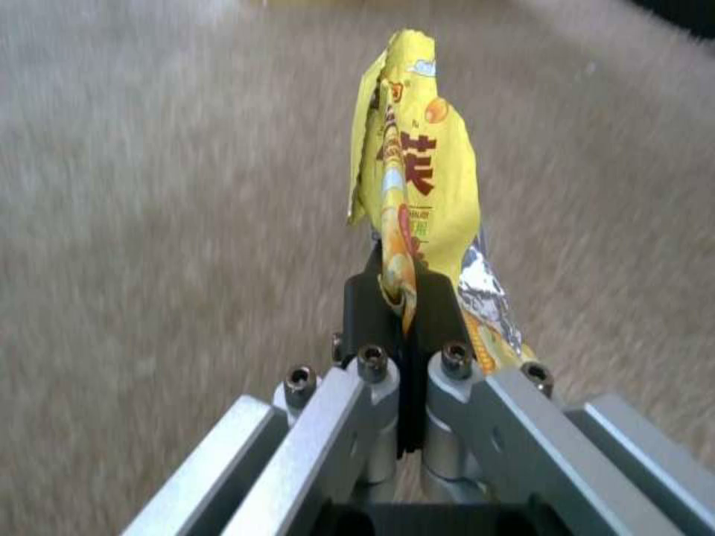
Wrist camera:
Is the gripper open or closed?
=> Closed on an item.
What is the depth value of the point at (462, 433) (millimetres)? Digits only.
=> 91
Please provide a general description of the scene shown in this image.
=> A gripper with silver linkages and black fingertips extends from the bottom of the image and holds a crumpled, mostly yellow wrapper with printed characters and a shiny silver inner surface. Behind it is a blurred, brownish-grey surface. Small portions of a yellowish object and a dark object are visible along the top edge.
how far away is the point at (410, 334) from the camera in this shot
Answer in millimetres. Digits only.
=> 108
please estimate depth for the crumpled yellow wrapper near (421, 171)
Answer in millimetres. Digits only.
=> 149
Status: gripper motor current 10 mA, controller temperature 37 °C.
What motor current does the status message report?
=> The reported gripper motor current is 10 mA.
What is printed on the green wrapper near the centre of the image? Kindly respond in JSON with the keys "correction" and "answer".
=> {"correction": "The wrapper is mainly yellow, not green.", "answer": "It bears dark red printed characters and small colourful illustrations."}
